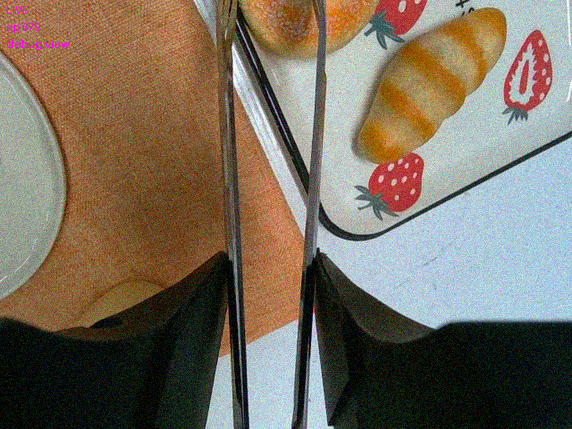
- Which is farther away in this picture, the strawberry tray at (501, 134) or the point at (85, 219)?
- the strawberry tray at (501, 134)
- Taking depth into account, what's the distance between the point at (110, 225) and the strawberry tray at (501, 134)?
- about 31.7 centimeters
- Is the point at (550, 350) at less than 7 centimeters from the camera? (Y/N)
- Y
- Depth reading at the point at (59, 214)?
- about 22.2 centimeters
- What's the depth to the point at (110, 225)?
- about 24.1 centimeters
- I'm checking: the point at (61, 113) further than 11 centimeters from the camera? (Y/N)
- Y
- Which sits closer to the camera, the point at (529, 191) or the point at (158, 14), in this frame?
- the point at (158, 14)
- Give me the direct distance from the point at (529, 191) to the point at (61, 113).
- about 38.9 centimeters
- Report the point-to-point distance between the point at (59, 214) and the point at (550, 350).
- about 25.4 centimeters
